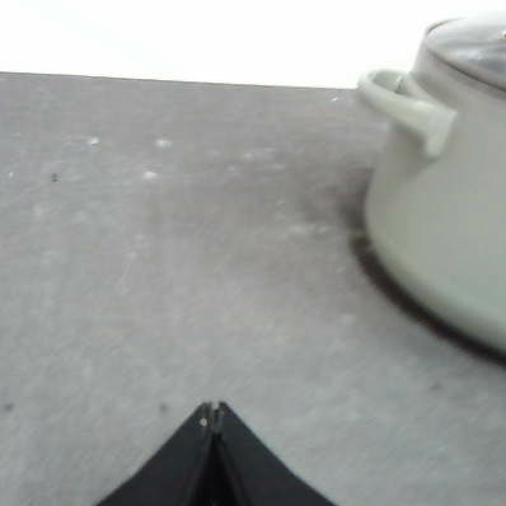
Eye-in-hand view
1. In gripper coordinates, how is the pot located at (496, 216) offset from the fingertips?
Right by 14.0 cm, up by 1.3 cm and forward by 16.9 cm
